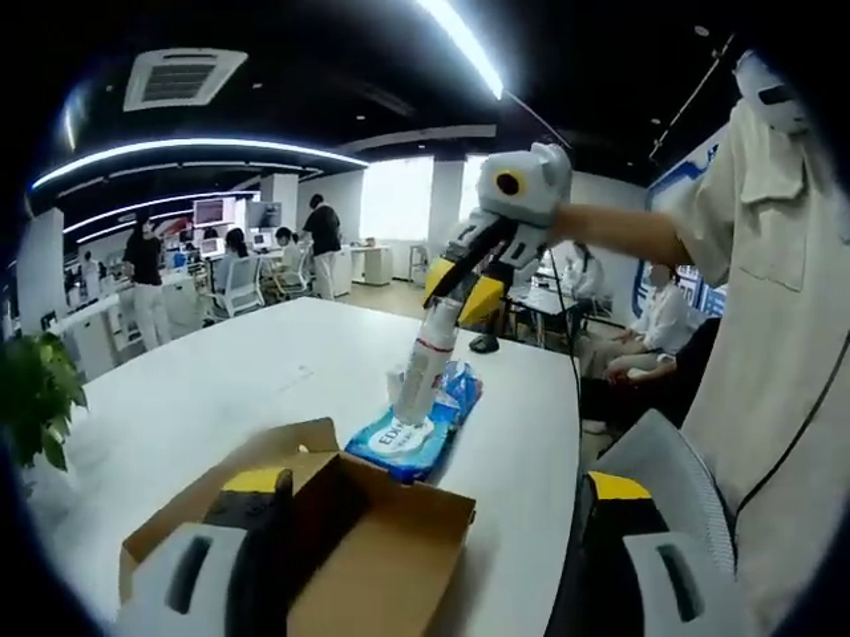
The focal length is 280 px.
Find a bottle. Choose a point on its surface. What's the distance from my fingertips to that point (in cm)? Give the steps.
Where the fingertips would meet: pixel (432, 454), depth ≈ 12.4 cm
Bottle: pixel (438, 332), depth ≈ 22.3 cm
Forward = object depth - fingertip depth = 22.3 - 12.4 = 9.9 cm
Right of the fingertips ≈ 0.3 cm
Down from the fingertips ≈ -6.2 cm
Total distance = √(forward² + right² + down²) = √(9.9² + 0.3² + (-6.2)²) = 11.7 cm
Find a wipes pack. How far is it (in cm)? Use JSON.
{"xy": [408, 450], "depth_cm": 34.9}
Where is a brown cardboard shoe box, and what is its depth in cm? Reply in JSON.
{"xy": [381, 583], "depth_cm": 20.4}
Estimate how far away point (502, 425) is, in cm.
47.6
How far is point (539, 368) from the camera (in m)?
0.70
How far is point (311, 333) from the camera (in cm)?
79.4
